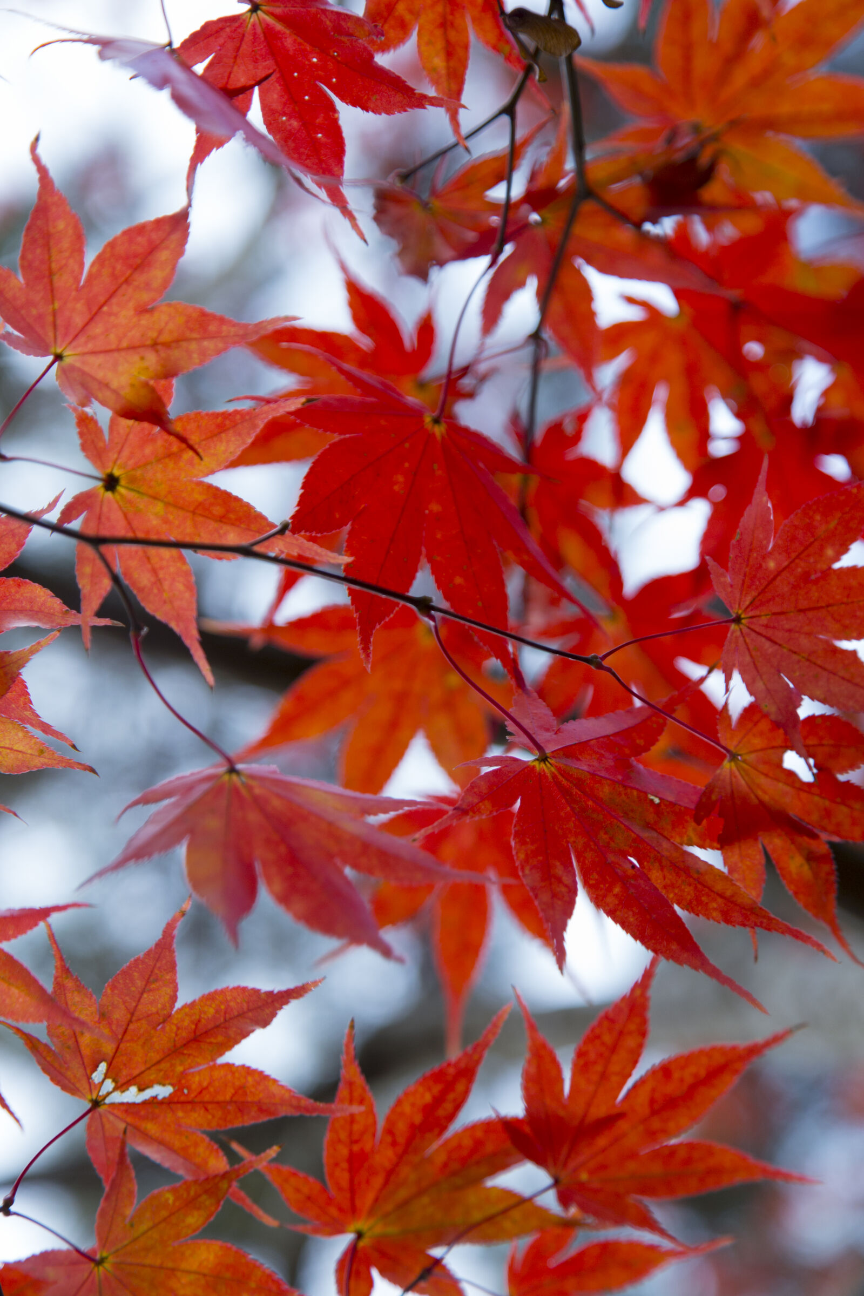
Input: If you stretched a string from the surface at (269, 55) straight to the maple leaf @ (611, 834), how long would it be?
Output: Around 155 mm.
Input: What's the z-distance of the maple leaf @ (611, 834) from the camera?
Output: 176 mm or so.
Input: How far does the surface at (733, 817) lie from the point of view of this shot?
Output: About 178 mm from the camera.
Input: What is the direct line distance between the surface at (788, 835) and the surface at (785, 591)?
Output: approx 43 mm
